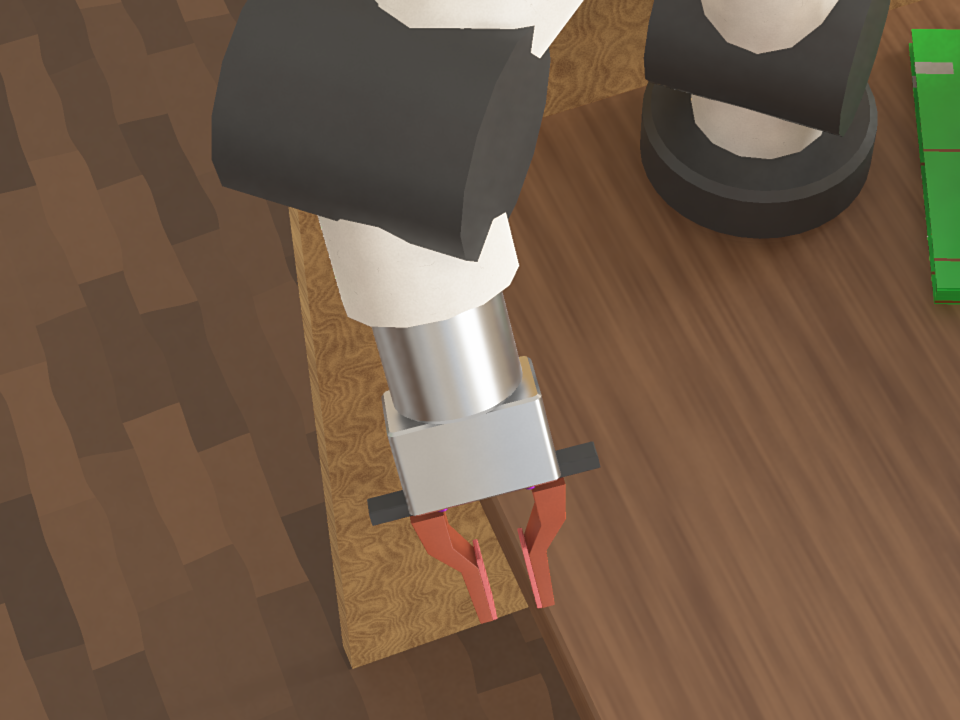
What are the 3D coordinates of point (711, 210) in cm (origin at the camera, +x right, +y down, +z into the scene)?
(11.0, -7.1, 116.3)

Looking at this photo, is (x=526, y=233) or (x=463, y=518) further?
(x=463, y=518)

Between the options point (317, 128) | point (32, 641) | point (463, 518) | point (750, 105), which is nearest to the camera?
point (317, 128)

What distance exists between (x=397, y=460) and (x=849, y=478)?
0.27 metres

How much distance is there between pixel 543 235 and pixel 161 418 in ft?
2.39

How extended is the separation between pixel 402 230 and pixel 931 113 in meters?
0.44

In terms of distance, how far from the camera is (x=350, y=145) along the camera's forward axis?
0.83m

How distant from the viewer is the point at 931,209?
1.17 metres

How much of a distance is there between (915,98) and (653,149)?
14.8cm

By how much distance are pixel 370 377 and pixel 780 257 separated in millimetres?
355

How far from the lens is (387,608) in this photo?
1.67 m

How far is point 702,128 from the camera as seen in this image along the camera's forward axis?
116.8 centimetres

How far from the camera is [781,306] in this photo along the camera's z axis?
3.780 feet

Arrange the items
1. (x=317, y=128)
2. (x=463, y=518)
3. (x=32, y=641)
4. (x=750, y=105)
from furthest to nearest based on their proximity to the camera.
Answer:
(x=32, y=641) > (x=463, y=518) > (x=750, y=105) > (x=317, y=128)

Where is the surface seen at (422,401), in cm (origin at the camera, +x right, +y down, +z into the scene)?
(-2.1, 1.5, 89.5)

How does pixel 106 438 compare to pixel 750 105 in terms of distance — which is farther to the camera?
pixel 106 438

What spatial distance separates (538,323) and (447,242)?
0.31m

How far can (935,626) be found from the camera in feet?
3.45

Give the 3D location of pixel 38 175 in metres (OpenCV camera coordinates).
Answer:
(-0.358, -0.150, 1.987)

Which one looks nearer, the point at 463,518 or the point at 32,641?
the point at 463,518

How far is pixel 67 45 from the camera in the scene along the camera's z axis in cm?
206.9

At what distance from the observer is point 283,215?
1.96 metres

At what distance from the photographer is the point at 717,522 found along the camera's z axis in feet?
3.56
